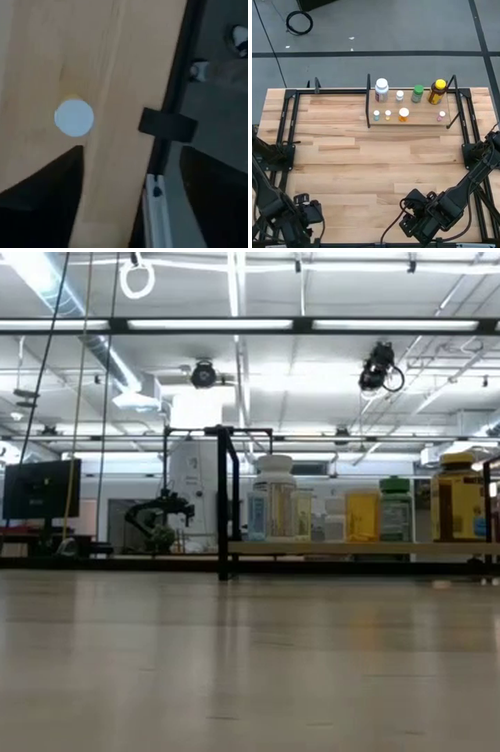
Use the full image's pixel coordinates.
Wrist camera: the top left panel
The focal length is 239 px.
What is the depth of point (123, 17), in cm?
21.9
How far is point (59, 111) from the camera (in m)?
0.164
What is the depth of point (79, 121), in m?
0.166
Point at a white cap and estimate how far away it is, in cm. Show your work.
Position in the image: (74, 118)
Edges: (60, 103), (88, 131)
Apparent span = √((88 - 60)² + (131 - 103)²) = 40 px
Actual span ≈ 2.7 cm
Distance = focal length × actual span / apparent span = 239 × 2.7 / 40 = 16.1 cm
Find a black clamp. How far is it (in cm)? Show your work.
Position in the image: (168, 124)
Edges: (165, 138), (170, 113)
Apparent span = √((170 - 165)² + (138 - 113)²) = 25 px
Actual span ≈ 2.6 cm
Distance = focal length × actual span / apparent span = 239 × 2.6 / 25 = 24.9 cm
